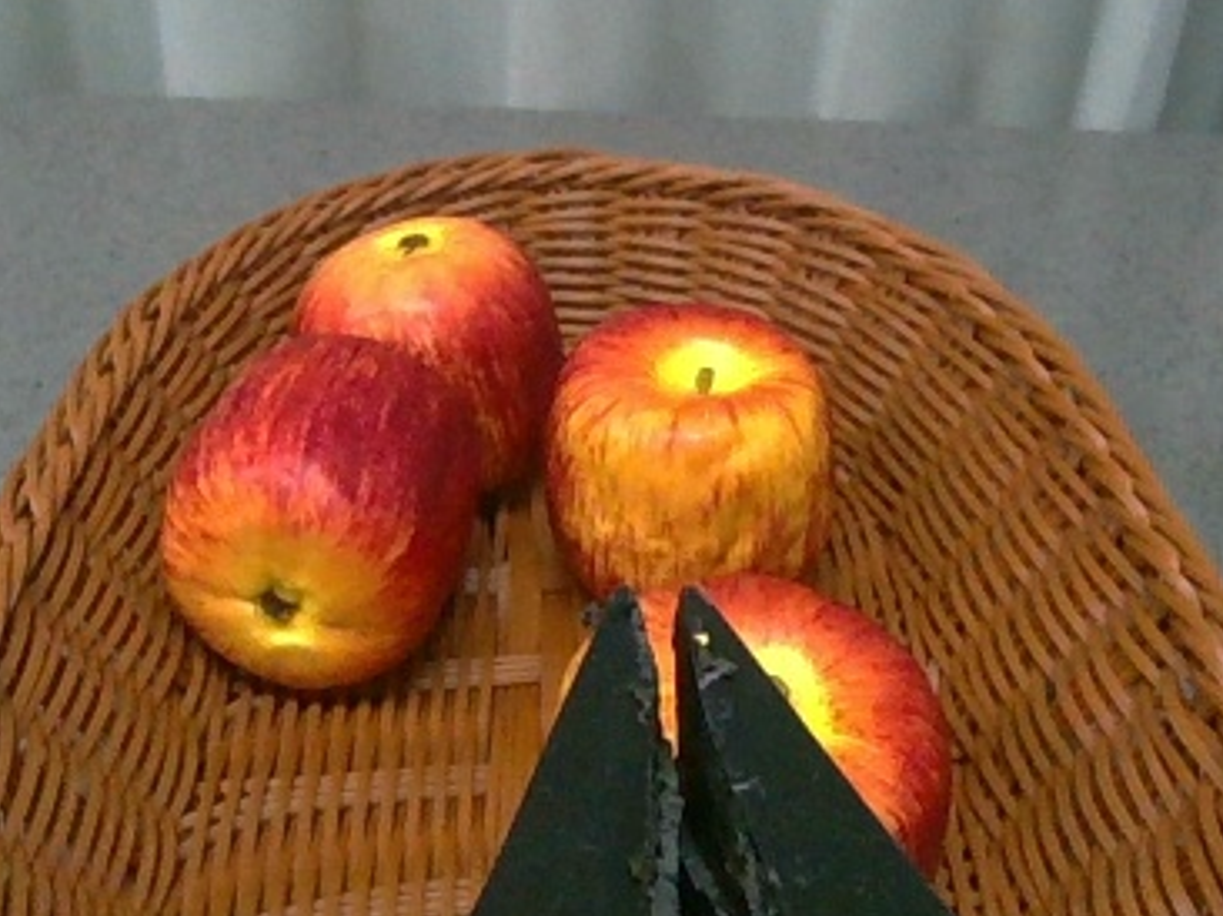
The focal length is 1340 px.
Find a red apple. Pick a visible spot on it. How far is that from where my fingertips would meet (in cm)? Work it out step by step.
Where the fingertips would meet: at (628, 612), depth ≈ 10.2 cm
Red apple: at (686, 419), depth ≈ 28.3 cm
Ahead = object depth - fingertip depth = 28.3 - 10.2 = 18.1 cm
Right of the fingertips ≈ 2.8 cm
Down from the fingertips ≈ -0.3 cm
Total distance = √(ahead² + right² + down²) = √(18.1² + 2.8² + (-0.3)²) = 18.3 cm
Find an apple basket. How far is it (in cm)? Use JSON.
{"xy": [135, 877], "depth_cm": 24.9}
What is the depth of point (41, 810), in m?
0.234
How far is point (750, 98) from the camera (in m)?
0.637
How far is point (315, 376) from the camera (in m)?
0.285
